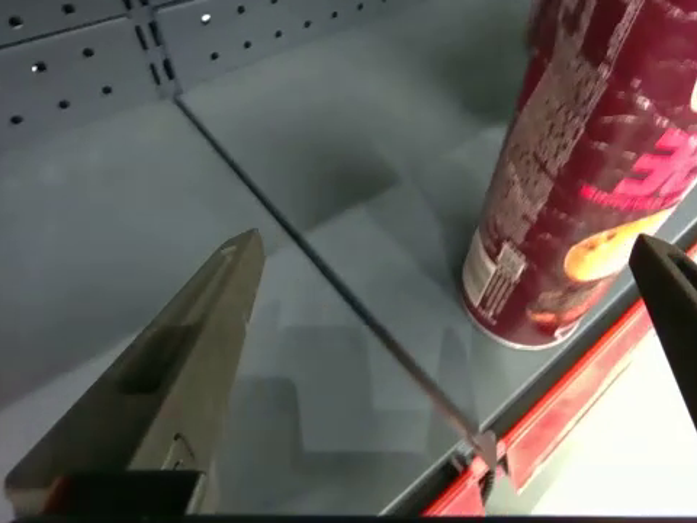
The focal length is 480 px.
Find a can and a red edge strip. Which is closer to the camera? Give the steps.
Can: at (652, 73), depth ≈ 11.5 cm
Red edge strip: at (555, 414), depth ≈ 24.0 cm
Depths: 11.5 < 24.0
Answer: can
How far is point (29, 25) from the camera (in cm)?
25.9
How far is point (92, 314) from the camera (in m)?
0.227
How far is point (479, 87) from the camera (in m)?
0.364
